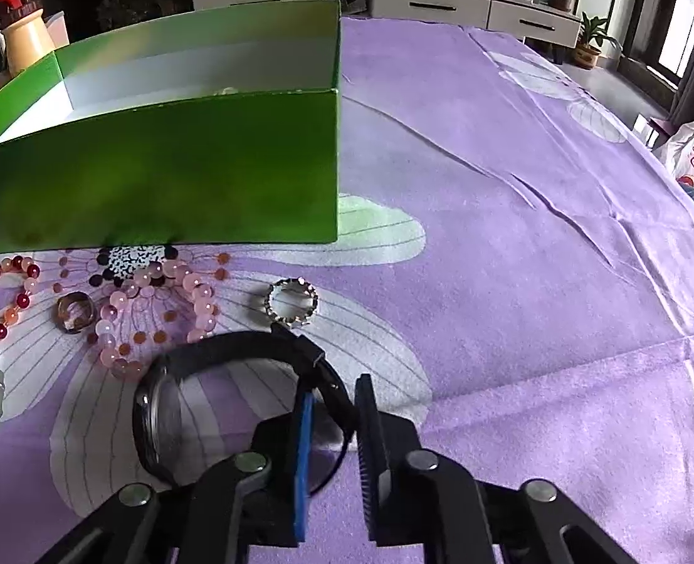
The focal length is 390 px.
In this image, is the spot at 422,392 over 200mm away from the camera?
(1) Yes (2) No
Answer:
2
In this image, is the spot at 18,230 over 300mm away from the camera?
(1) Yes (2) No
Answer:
2
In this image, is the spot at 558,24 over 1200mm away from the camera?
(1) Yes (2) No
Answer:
1
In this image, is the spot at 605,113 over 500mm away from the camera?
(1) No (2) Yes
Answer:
1
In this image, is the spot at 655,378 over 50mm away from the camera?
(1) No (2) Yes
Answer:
2
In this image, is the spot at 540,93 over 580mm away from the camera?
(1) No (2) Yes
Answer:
1
